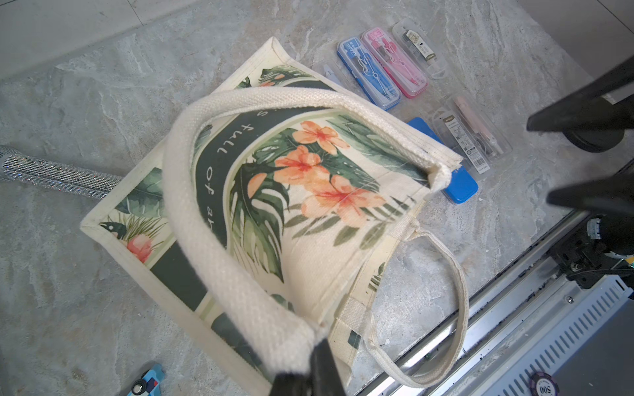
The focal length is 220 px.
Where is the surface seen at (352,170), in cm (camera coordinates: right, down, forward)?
(3.0, -2.3, 15.4)

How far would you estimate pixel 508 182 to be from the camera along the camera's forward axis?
1.310 ft

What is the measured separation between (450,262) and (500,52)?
1.469 ft

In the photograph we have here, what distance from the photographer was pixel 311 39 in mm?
441

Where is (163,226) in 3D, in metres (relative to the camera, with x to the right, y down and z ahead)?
(-0.141, 0.018, 0.215)

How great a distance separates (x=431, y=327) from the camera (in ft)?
1.09

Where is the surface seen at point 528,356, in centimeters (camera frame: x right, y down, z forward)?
(32.8, 20.9, 32.8)

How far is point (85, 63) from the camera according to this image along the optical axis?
1.295ft

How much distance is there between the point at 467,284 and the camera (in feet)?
1.15

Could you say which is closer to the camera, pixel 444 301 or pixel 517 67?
pixel 444 301

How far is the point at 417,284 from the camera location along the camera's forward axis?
345 mm

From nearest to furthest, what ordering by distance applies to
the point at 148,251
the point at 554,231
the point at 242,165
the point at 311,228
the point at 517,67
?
the point at 311,228
the point at 242,165
the point at 148,251
the point at 554,231
the point at 517,67

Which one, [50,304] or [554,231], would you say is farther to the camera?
[554,231]

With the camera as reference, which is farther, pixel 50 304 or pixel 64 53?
pixel 64 53

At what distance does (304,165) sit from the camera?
5.89 inches

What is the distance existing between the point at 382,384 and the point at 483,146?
0.42 m

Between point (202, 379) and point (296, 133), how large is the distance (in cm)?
32.0

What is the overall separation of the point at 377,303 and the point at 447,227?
0.560ft

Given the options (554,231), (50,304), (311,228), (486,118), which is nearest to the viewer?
(311,228)

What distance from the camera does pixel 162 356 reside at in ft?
0.96

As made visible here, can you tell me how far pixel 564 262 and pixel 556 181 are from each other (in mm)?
144

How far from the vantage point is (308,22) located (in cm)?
45.1

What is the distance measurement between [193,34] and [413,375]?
2.165 ft
